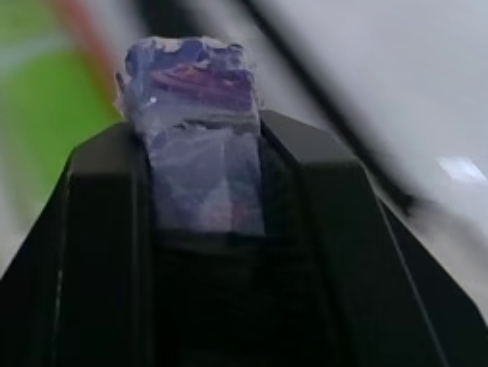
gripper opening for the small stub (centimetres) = 1.3
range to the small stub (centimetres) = 8.5
